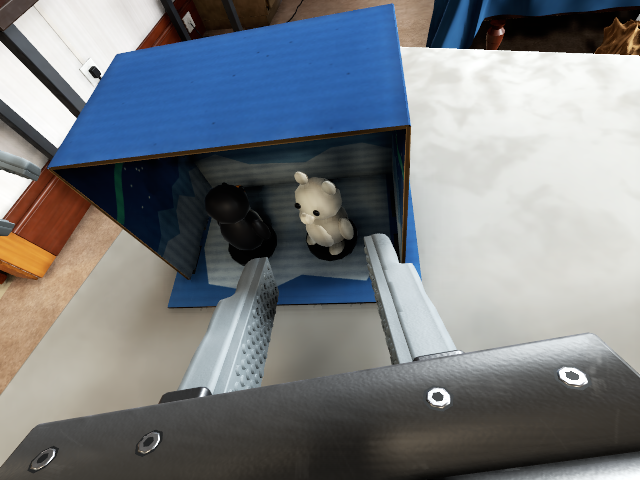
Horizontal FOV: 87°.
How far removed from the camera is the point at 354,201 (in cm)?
26.8

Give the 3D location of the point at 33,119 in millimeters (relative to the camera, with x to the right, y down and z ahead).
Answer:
(-1094, -460, 1289)

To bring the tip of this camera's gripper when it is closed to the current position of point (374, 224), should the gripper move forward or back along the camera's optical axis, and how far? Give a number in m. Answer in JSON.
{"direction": "forward", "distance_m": 0.101}

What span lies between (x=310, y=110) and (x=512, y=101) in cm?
23.9

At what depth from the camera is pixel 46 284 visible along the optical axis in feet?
4.398

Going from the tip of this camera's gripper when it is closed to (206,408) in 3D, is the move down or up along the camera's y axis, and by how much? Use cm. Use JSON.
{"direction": "down", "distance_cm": 2.0}

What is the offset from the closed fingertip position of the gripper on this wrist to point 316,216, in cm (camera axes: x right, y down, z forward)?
(-0.2, -2.6, 5.2)

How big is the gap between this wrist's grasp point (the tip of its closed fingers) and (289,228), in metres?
0.118

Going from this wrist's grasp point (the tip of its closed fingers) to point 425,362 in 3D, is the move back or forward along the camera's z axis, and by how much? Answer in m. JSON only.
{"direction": "back", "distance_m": 0.091}

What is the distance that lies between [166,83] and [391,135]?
0.482 ft

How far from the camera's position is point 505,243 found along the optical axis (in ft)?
0.752

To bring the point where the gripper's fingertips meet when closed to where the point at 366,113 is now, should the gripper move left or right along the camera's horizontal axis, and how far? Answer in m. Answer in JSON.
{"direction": "right", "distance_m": 0.018}

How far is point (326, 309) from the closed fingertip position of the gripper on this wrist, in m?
0.085

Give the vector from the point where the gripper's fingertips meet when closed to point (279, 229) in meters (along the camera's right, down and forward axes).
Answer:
(-0.032, -0.020, 0.115)

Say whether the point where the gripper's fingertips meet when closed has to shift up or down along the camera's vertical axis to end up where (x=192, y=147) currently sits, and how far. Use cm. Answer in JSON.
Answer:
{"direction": "up", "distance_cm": 5.0}

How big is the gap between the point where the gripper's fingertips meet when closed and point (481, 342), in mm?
119

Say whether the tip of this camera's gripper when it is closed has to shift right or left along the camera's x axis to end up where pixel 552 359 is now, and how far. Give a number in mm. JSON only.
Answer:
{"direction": "right", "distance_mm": 39}

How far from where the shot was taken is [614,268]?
208 millimetres

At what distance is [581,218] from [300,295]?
19.8cm

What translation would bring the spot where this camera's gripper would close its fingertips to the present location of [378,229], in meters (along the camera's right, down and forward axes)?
(0.044, -0.019, 0.098)
